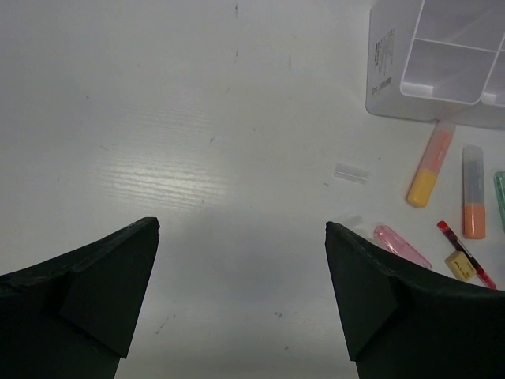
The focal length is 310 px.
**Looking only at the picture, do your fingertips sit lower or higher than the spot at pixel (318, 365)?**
Higher

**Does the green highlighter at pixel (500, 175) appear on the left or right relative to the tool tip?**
Right

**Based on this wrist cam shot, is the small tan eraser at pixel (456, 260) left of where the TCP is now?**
No

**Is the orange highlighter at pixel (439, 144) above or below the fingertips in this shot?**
Above

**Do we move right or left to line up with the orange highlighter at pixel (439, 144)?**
Right

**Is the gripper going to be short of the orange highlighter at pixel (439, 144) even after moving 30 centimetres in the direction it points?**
No

